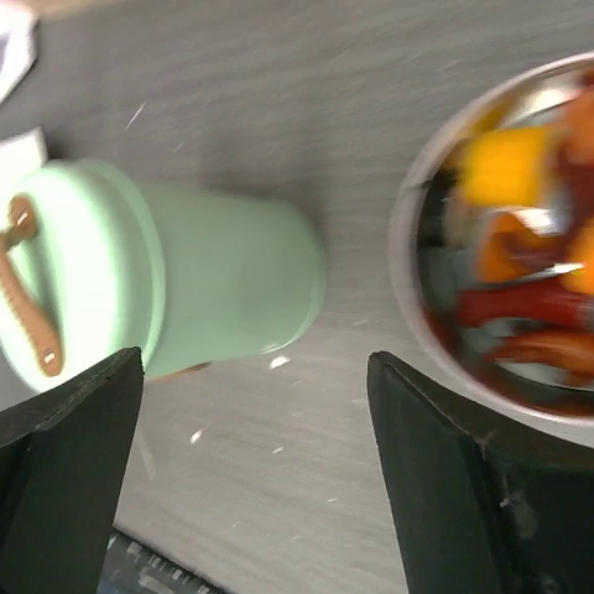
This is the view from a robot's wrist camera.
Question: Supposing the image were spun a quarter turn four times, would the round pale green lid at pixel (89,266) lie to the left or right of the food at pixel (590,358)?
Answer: left

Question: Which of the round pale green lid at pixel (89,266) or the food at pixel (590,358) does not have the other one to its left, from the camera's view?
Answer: the round pale green lid

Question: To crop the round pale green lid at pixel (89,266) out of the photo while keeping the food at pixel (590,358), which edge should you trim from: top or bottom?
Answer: top

